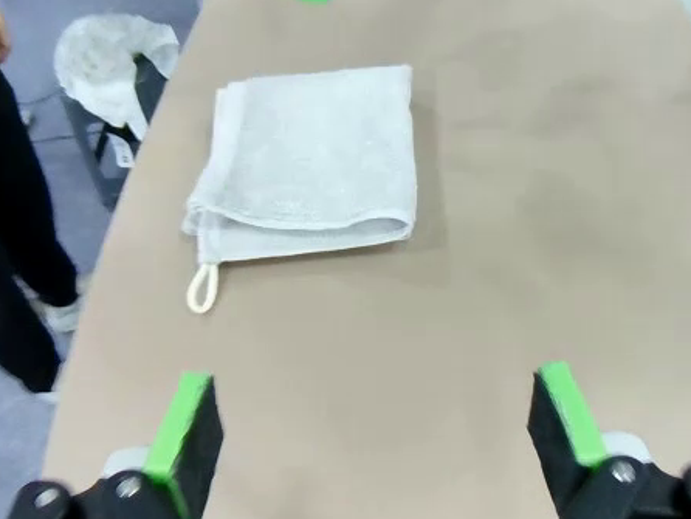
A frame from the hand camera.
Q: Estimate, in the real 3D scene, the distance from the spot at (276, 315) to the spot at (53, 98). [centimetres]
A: Close to 203.8cm.
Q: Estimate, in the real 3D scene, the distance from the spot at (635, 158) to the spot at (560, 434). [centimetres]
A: Close to 40.8cm.
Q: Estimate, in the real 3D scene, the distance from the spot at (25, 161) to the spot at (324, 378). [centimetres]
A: Close to 84.4cm.
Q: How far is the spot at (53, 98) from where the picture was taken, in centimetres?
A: Close to 196.2cm.
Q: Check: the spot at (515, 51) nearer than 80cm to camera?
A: Yes.
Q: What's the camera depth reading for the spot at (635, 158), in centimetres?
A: The camera is 43.6cm from the spot at (635, 158).
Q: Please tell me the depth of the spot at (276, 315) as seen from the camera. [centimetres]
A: The depth is 39.2cm.
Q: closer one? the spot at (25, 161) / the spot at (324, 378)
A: The spot at (324, 378) is closer.
